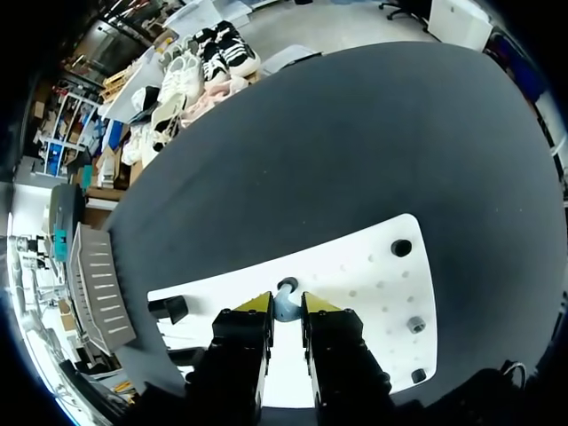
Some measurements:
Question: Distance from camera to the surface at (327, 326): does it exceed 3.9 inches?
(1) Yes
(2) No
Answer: 2

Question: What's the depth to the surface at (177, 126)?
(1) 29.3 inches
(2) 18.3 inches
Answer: 2

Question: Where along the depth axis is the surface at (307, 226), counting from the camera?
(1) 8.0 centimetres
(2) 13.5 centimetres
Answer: 2

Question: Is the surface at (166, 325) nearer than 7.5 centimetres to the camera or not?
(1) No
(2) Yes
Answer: 1

